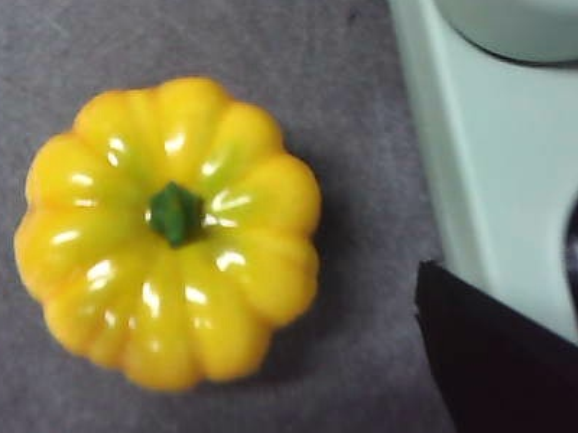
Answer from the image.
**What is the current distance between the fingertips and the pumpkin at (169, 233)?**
Around 0.031 m to the pumpkin at (169, 233).

